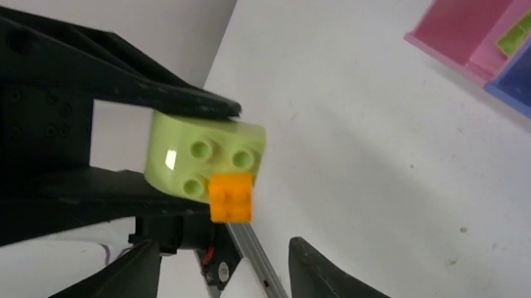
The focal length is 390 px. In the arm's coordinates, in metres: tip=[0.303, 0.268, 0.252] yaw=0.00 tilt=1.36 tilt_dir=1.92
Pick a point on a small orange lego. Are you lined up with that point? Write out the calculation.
Small orange lego: at (230, 189)
Where the gripper would land if it went straight down: (506, 271)
Error right in the image ≈ 0.009 m, ignoring height (the point only appears left of the landing spot because of the viewpoint)
Error up in the image ≈ 0.021 m
Image right, in the arm's axes = (cos(yaw), sin(yaw)) = (cos(0.00), sin(0.00)) = (1.000, 0.000)
Image up, in the arm's axes = (-sin(yaw), cos(yaw)) = (0.000, 1.000)
Move = error right × image right + error up × image up = 0.009 × (1.000, 0.000) + 0.021 × (0.000, 1.000) = (0.009, 0.021) m
Goal = tip + move = (0.303, 0.268) + (0.009, 0.021) = (0.312, 0.289) m
Distance to move = √(0.009² + 0.021²) = 0.023 m
Lined up (within 0.02 m)? 0.023 ≥ 0.02, so no
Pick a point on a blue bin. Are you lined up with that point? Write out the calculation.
Blue bin: at (521, 85)
Where the gripper would land if it went straight down: (506, 271)
Error right in the image ≈ 0.051 m
Error up in the image ≈ 0.102 m
Image right, in the arm's axes = (cos(yaw), sin(yaw)) = (cos(0.00), sin(0.00)) = (1.000, 0.000)
Image up, in the arm's axes = (-sin(yaw), cos(yaw)) = (0.000, 1.000)
Move = error right × image right + error up × image up = 0.051 × (1.000, 0.000) + 0.102 × (0.000, 1.000) = (0.051, 0.102) m
Goal = tip + move = (0.303, 0.268) + (0.051, 0.102) = (0.354, 0.370) m
Distance to move = √(0.051² + 0.102²) = 0.114 m
Lined up (within 0.02 m)? 0.114 ≥ 0.02, so no
